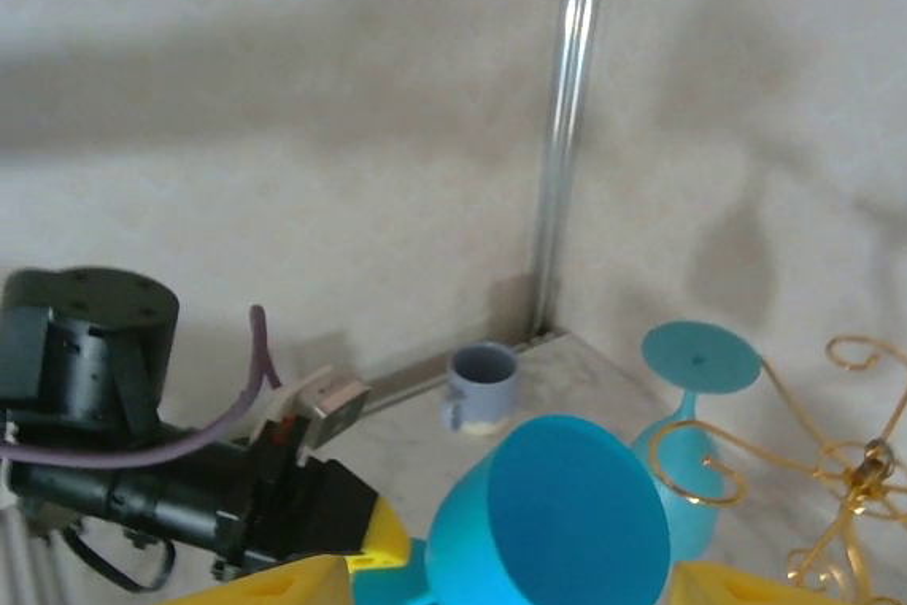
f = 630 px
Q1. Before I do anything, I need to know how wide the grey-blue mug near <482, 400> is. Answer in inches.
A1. It measures about 3 in.

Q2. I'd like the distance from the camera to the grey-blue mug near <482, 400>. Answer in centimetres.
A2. The depth is 76 cm.

